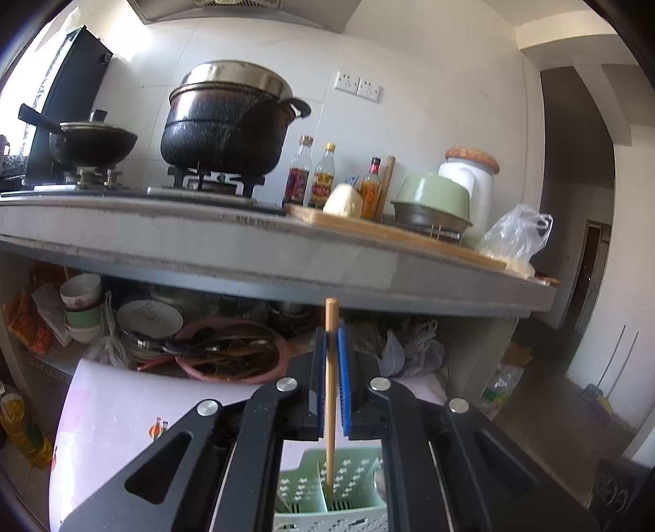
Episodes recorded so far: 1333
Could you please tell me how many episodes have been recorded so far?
So far, 1333 episodes have been recorded.
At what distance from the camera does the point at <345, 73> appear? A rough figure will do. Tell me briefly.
The point at <345, 73> is at a depth of 72 centimeters.
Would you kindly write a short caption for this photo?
A robot gripper holds a wooden stick above a green utensil holder in a kitchen.
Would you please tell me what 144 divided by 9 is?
144 divided by 9 is 16.
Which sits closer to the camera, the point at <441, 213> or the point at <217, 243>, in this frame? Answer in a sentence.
Of the point at <441, 213> and the point at <217, 243>, the camera is closer to the point at <217, 243>.
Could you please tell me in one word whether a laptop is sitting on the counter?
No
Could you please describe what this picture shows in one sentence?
A black gripper is seen in a home kitchen with pots on a stove, bottles on a counter, and bowls and dishes stored on the shelf below.
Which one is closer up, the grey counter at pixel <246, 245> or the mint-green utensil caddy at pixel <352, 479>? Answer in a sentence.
Comparing the grey counter at pixel <246, 245> with the mint-green utensil caddy at pixel <352, 479>, the nearer to the camera is the mint-green utensil caddy.
